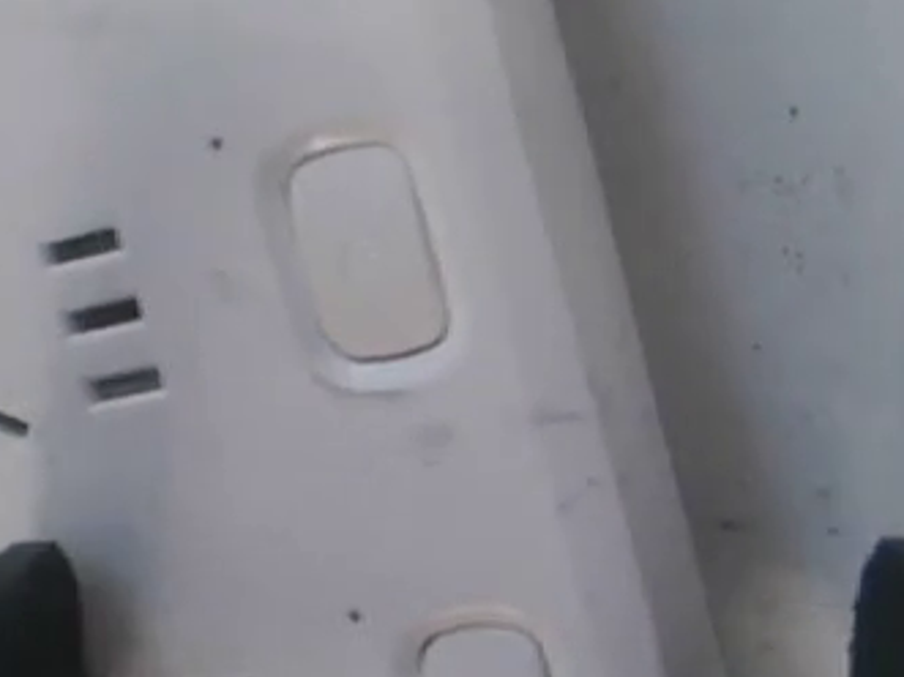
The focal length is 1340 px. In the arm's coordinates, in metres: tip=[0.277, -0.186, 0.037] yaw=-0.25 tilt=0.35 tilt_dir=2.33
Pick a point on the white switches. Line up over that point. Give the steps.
White switches: pixel (367, 252)
Spot straight below the gripper: (469, 639)
Gap right in the picture ≈ -0.008 m
Gap up in the picture ≈ 0.035 m
Picture right, in the arm's axes = (cos(yaw), sin(yaw)) = (cos(-0.25), sin(-0.25)) = (0.969, -0.247)
Picture up, in the arm's axes = (-sin(yaw), cos(yaw)) = (0.247, 0.969)
Move = gap right * picture right + gap up * picture up = -0.008 * (0.969, -0.247) + 0.035 * (0.247, 0.969) = (0.001, 0.036) m
Target = tip + move = (0.277, -0.186) + (0.001, 0.036) = (0.278, -0.150) m
Distance to move = sqrt(0.001^2 + 0.036^2) = 0.036 m
Lined up already (within 0.02 m)? 0.036 >= 0.02, so no
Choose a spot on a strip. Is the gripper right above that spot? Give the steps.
Strip: pixel (214, 479)
Spot straight below the gripper: (469, 639)
Gap right in the picture ≈ -0.021 m
Gap up in the picture ≈ 0.015 m
Picture right, in the arm's axes = (cos(yaw), sin(yaw)) = (cos(-0.25), sin(-0.25)) = (0.969, -0.247)
Picture up, in the arm's axes = (-sin(yaw), cos(yaw)) = (0.247, 0.969)
Move = gap right * picture right + gap up * picture up = -0.021 * (0.969, -0.247) + 0.015 * (0.247, 0.969) = (-0.017, 0.020) m
Target = tip + move = (0.277, -0.186) + (-0.017, 0.020) = (0.260, -0.166) m
Distance to move = sqrt((-0.017)^2 + 0.020^2) = 0.026 m
Lined up (within 0.02 m)? 0.026 >= 0.02, so no
